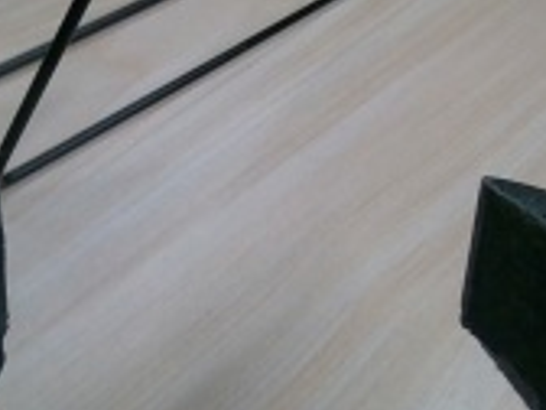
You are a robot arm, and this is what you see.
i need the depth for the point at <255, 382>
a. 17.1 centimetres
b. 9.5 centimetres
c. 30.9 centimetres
a. 17.1 centimetres
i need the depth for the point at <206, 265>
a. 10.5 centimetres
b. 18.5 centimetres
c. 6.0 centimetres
b. 18.5 centimetres
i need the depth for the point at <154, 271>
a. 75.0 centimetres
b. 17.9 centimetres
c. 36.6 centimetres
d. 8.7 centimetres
b. 17.9 centimetres
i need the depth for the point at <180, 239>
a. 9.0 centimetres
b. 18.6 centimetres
b. 18.6 centimetres
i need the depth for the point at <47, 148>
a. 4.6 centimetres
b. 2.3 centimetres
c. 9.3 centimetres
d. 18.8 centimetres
d. 18.8 centimetres
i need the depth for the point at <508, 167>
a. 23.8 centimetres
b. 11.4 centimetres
a. 23.8 centimetres
